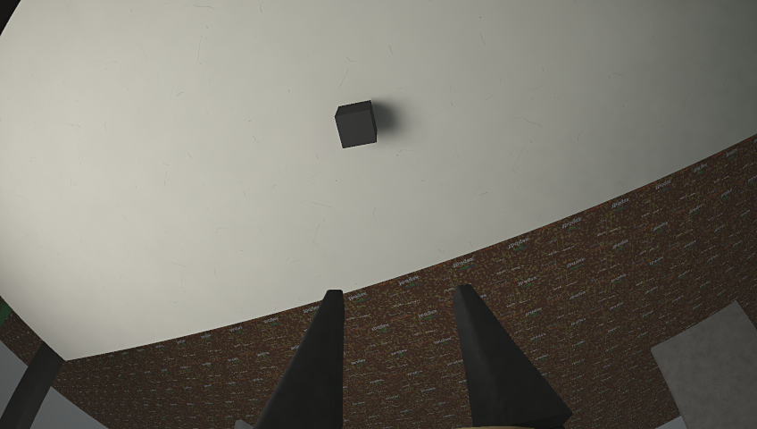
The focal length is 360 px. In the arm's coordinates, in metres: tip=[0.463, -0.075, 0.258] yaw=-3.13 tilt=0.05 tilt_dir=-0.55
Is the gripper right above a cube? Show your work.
Cube: at (356, 124)
Going straight down, the gripper lands at: (390, 120)
Error right in the picture ≈ -0.028 m
Error up in the picture ≈ 0.007 m
Picture right, in the arm's axes = (cos(yaw), sin(yaw)) = (cos(-3.13), sin(-3.13)) = (-1.000, -0.012)
Picture up, in the arm's axes = (-sin(yaw), cos(yaw)) = (0.012, -1.000)
Move = error right × picture right + error up × picture up = -0.028 × (-1.000, -0.012) + 0.007 × (0.012, -1.000) = (0.028, -0.007) m
New position = tip + move = (0.463, -0.075) + (0.028, -0.007) = (0.491, -0.082) m
Length of the move = √(0.028² + (-0.007)²) = 0.029 m
Lined up (within 0.02 m)? 0.029 ≥ 0.02, so no
